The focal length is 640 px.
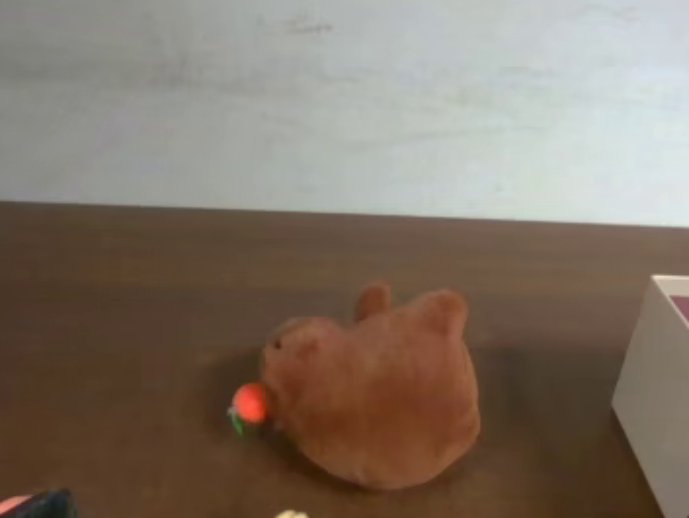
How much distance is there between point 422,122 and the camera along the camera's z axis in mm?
590

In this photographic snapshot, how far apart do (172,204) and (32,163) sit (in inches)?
5.13

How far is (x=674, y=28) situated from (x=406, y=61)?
0.238m

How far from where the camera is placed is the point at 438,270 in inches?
20.84

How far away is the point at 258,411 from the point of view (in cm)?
33.0

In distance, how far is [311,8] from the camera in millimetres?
551

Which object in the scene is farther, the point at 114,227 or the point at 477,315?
the point at 114,227

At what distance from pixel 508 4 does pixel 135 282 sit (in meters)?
0.384

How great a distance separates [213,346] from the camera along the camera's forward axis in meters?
0.425

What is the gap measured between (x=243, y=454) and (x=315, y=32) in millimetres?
372

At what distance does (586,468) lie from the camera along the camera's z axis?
0.331 m

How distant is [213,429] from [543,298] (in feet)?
0.908

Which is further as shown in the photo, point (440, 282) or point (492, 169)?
point (492, 169)

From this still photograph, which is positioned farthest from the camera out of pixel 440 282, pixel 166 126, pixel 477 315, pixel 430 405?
pixel 166 126

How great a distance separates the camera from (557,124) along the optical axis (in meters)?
0.588

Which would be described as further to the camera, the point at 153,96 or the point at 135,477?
the point at 153,96

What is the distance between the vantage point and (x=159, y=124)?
1.961 feet

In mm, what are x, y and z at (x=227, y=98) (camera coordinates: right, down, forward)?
(-104, -143, 586)

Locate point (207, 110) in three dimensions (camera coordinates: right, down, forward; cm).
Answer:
(-12.2, -13.3, 59.1)

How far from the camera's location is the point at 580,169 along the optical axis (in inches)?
23.88

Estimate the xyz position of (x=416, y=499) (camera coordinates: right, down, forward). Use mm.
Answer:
(37, 121, 312)

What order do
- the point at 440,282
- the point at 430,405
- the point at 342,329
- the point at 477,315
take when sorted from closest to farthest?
the point at 430,405 < the point at 342,329 < the point at 477,315 < the point at 440,282

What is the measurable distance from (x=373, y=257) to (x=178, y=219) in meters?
0.191
